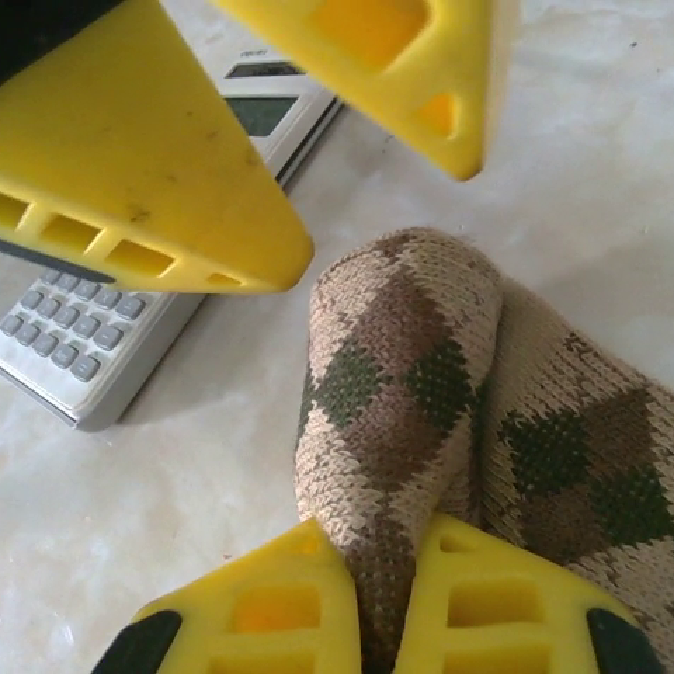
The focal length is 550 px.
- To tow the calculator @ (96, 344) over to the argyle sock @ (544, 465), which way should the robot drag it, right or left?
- right
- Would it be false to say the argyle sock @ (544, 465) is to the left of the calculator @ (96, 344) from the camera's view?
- yes
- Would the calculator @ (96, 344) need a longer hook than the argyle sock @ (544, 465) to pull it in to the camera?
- yes
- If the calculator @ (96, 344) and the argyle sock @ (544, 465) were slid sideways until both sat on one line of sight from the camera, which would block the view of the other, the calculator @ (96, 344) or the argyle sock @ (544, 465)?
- the argyle sock
